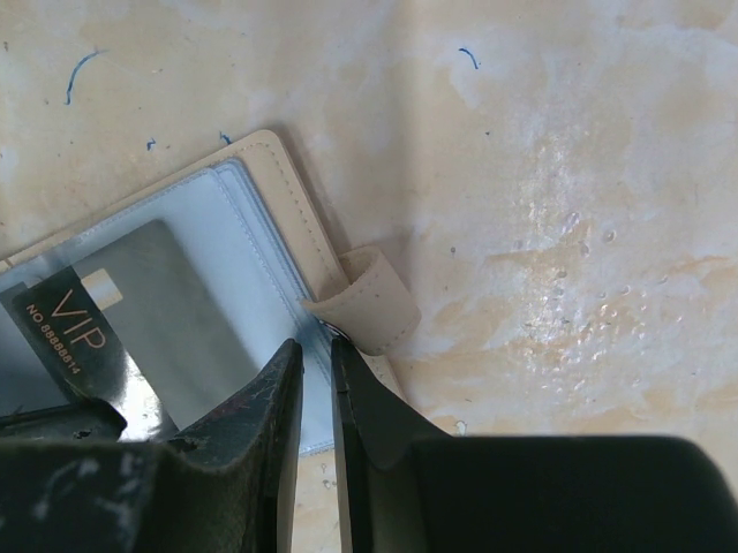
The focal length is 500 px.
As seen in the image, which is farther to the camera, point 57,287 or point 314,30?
point 57,287

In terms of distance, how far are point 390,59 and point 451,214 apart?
0.143ft

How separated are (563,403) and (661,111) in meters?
0.085

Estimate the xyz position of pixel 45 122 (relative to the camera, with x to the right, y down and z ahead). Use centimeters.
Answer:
(-9.7, -4.6, 14.1)

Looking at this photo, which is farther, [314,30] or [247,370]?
[247,370]

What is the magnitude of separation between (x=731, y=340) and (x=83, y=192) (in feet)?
0.631

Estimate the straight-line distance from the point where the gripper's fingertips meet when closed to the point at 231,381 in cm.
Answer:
3.2

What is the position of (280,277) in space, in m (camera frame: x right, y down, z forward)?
(-0.026, 0.000, 0.143)

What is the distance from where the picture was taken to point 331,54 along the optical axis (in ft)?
0.420

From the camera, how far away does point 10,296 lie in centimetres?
15.2

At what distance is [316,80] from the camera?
0.130 m

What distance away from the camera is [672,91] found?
124mm

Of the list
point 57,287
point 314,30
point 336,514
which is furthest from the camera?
point 336,514

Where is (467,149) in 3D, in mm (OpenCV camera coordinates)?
(25, -33, 133)

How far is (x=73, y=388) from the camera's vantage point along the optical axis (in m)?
0.157

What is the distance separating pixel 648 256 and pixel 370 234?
2.92 inches

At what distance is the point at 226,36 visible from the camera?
0.422 ft

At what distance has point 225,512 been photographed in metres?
0.047

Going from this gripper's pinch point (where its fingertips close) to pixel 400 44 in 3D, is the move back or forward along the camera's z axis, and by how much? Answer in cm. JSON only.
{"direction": "back", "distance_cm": 2.2}

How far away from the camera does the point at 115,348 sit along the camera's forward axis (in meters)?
0.152

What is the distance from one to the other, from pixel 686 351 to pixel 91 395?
18.2cm

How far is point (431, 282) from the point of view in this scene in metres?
0.146

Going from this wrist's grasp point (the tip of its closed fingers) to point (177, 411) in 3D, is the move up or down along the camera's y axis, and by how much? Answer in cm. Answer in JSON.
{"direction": "down", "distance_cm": 2.3}

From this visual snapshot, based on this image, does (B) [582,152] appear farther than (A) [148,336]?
No

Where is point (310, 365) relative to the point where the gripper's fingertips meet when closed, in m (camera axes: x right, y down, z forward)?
(-0.003, 0.006, 0.004)

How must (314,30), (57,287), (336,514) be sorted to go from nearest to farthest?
(314,30)
(57,287)
(336,514)

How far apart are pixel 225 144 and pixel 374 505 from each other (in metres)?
0.116
